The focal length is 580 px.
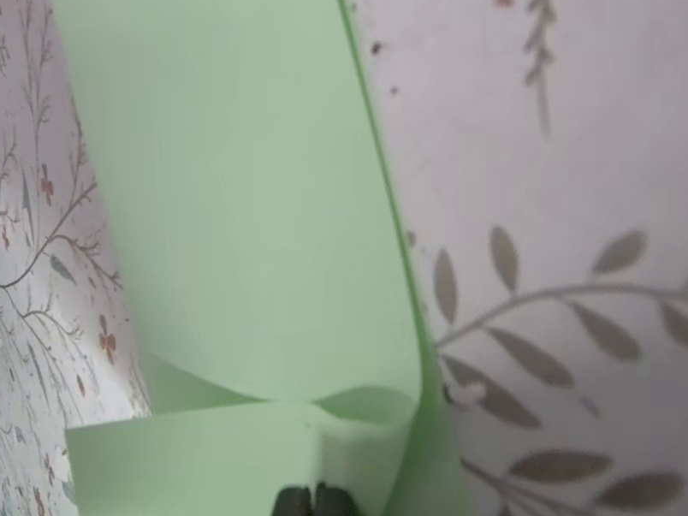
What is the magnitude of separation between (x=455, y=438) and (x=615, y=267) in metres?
0.032

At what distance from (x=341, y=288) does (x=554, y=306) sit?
33 millimetres

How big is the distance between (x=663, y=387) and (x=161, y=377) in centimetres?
11.8

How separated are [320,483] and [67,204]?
0.136 m

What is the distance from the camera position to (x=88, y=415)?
208mm

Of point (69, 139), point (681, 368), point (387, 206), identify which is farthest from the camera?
point (69, 139)

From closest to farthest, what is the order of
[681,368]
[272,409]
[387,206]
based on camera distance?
1. [681,368]
2. [387,206]
3. [272,409]

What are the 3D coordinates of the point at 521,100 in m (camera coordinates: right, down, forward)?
(0.019, -0.016, 0.062)

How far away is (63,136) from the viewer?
0.586ft

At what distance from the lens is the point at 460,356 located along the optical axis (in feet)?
0.249

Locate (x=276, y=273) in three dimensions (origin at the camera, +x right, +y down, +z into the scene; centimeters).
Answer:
(-1.2, 0.2, 10.0)

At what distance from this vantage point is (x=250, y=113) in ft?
0.314

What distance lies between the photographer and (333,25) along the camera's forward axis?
0.257ft

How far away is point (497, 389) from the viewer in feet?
0.238

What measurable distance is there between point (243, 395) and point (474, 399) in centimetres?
5.6

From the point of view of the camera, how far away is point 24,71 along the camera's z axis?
200mm

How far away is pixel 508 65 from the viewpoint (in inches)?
2.44

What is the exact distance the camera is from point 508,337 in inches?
2.75

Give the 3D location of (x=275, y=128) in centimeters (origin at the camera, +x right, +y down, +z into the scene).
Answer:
(-1.1, -2.0, 9.2)

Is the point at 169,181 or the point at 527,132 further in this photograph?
the point at 169,181

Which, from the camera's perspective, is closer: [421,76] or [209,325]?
[421,76]

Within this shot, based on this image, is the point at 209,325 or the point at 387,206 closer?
the point at 387,206
